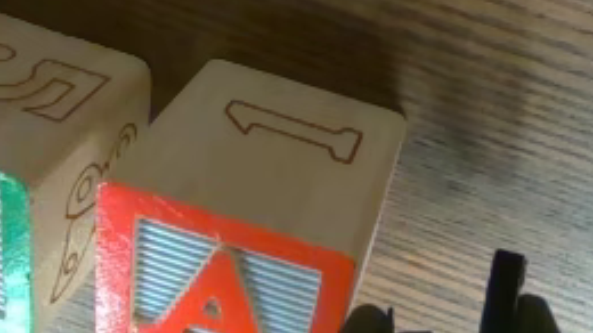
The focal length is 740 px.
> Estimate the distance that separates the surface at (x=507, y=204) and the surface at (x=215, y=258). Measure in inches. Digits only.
1.7
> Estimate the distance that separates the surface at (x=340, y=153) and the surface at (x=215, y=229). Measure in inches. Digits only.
0.7
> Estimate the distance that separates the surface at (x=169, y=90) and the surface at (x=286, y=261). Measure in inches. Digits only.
1.5
